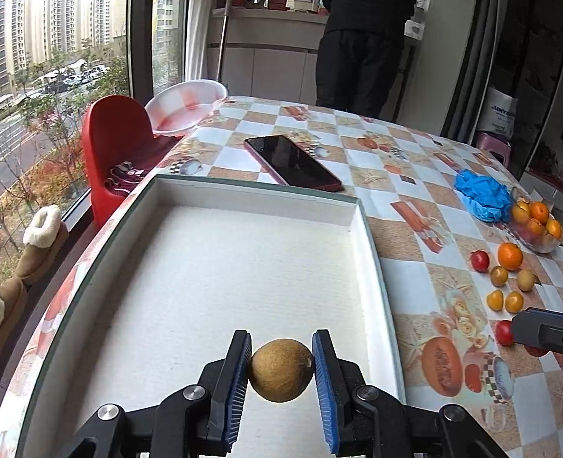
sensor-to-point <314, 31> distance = 51.5 in
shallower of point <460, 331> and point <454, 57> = point <460, 331>
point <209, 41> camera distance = 53.2 in
